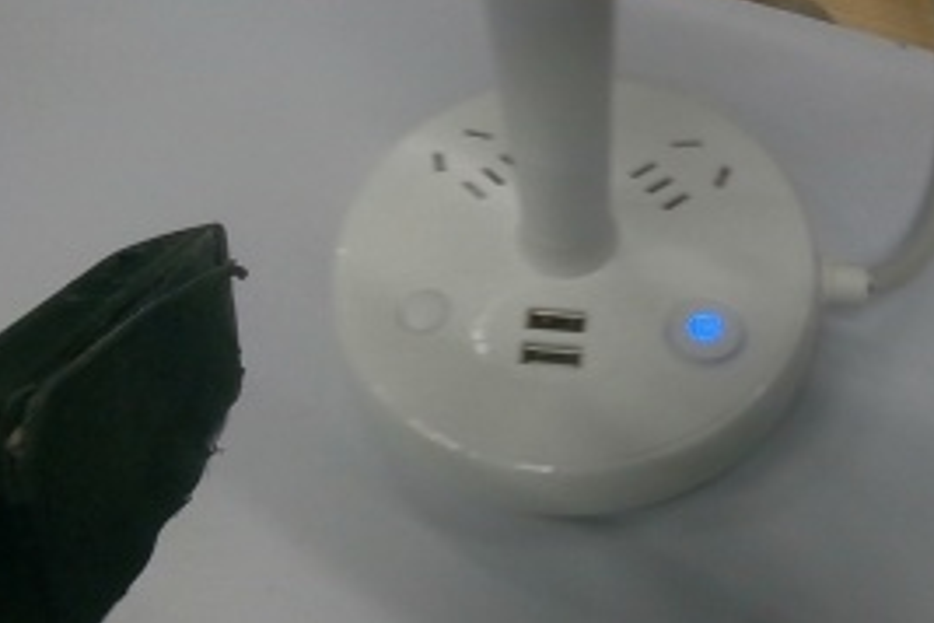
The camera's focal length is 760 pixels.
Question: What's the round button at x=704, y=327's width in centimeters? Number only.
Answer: 1.6

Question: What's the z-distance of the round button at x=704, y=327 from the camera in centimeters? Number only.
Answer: 16.5

